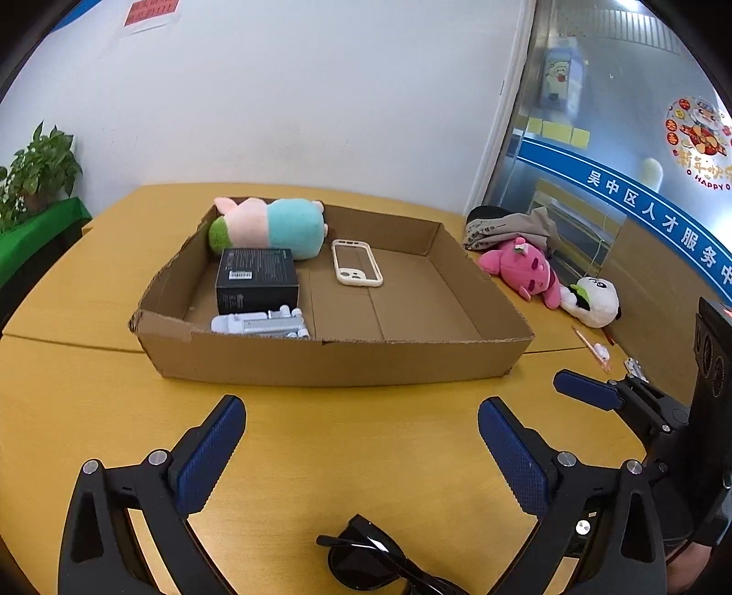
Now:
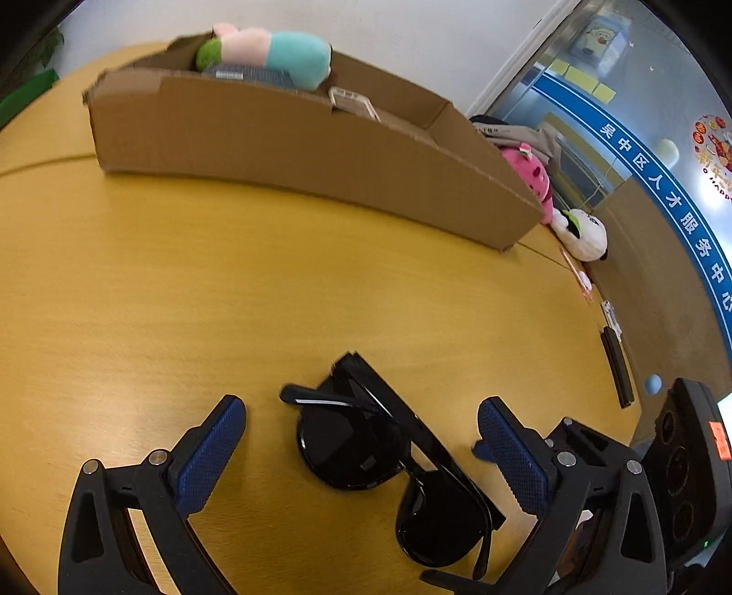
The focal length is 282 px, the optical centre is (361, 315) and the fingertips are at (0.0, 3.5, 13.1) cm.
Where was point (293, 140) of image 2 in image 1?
[301, 363]
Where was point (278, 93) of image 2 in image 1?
[279, 342]
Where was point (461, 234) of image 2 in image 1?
[459, 379]
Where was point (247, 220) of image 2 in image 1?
[281, 419]
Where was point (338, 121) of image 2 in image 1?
[330, 347]
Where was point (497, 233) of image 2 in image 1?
[492, 368]
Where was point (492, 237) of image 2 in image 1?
[489, 371]
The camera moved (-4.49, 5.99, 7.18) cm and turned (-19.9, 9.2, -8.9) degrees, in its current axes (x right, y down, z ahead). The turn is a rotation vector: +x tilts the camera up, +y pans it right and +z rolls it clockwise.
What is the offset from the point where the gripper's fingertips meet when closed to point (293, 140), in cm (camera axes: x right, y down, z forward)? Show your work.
In image 1: (301, 363)
Lens distortion: too large to triangulate
Estimated depth ≈ 15.0 cm
Right of the camera ≈ -4.3 cm
Down from the camera ≈ -11.1 cm
Offset = (right, down, depth) − fingertips = (-4.3, -11.1, 15.0) − (0.0, 3.5, 13.1) = (-4.3, -14.6, 1.9) cm
Between the fingers? no
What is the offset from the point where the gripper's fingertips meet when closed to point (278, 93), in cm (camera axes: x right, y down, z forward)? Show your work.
In image 1: (279, 342)
Lens distortion: too large to triangulate
Estimated depth ≈ 11.5 cm
Right of the camera ≈ -4.6 cm
Down from the camera ≈ -12.3 cm
Offset = (right, down, depth) − fingertips = (-4.6, -12.3, 11.5) − (0.0, 3.5, 13.1) = (-4.6, -15.8, -1.6) cm
Between the fingers? no
